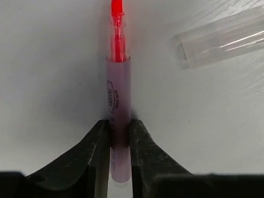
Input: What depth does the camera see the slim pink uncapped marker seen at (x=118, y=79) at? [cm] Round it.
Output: 12 cm or so.
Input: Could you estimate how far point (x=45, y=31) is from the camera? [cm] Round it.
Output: About 12 cm from the camera.
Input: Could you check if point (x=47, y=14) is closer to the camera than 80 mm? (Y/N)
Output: N
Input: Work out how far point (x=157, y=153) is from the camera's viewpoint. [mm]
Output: The camera is 96 mm from point (x=157, y=153).
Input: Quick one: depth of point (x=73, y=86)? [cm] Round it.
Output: It's about 13 cm away.
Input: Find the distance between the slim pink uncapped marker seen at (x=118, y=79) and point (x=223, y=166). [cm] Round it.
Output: ~8 cm
